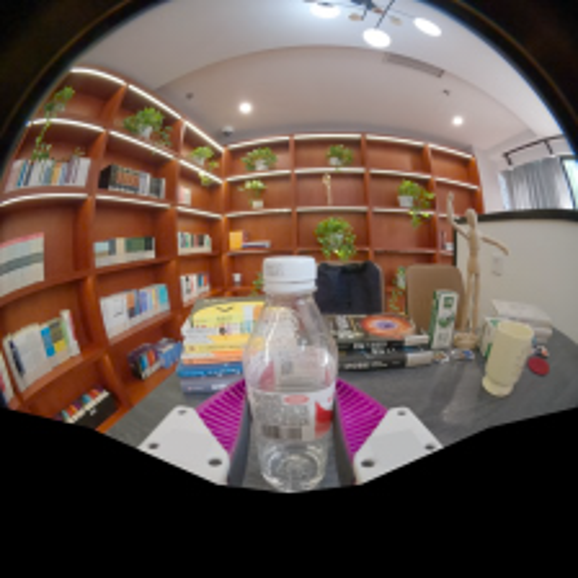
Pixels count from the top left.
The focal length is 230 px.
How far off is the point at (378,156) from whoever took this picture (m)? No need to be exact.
2.1 metres
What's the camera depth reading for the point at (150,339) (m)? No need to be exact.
1.7 metres
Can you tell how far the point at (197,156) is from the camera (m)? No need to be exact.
1.9 metres
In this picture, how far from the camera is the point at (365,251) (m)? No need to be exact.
2.3 metres
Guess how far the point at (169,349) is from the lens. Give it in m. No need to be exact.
1.6 metres
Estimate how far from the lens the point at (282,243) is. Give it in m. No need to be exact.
2.6 metres
